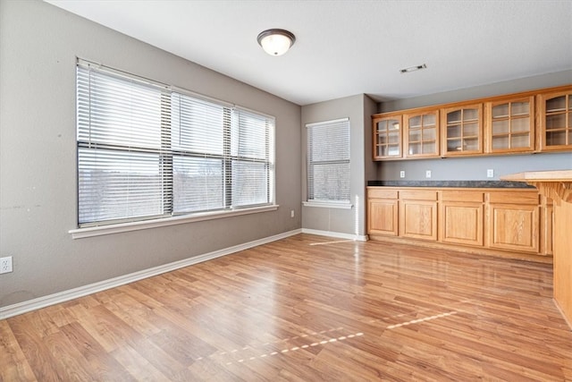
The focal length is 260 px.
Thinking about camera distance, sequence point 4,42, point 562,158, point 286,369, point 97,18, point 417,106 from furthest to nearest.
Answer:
point 417,106 → point 562,158 → point 97,18 → point 4,42 → point 286,369

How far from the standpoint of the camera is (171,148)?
3000mm

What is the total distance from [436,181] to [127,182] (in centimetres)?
444

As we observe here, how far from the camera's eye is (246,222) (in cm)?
400

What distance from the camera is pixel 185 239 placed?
10.4ft

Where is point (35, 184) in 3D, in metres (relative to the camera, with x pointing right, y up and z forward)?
(-2.03, 0.05, 2.09)

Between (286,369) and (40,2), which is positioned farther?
(40,2)

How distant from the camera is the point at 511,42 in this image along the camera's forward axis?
275 centimetres

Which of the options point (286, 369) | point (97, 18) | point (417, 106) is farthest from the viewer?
point (417, 106)

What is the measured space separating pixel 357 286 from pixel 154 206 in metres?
2.32

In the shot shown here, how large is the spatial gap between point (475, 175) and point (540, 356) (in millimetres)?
3317

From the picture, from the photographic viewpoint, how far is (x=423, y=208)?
4.03m

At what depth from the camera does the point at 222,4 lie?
2.19 m

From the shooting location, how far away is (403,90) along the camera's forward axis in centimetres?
426

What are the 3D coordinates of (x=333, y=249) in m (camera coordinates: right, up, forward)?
(0.73, -0.88, 3.91)

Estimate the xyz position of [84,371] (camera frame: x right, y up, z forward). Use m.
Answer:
(-1.09, -0.98, 1.39)

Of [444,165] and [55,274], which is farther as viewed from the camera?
[444,165]

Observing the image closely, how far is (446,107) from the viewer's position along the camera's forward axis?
402cm

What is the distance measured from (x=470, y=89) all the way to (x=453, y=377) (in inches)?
169

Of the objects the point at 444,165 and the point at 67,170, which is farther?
the point at 444,165

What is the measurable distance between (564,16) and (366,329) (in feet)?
10.6

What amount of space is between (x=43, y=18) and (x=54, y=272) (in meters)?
2.11

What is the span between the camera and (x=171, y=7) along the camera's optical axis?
223 cm
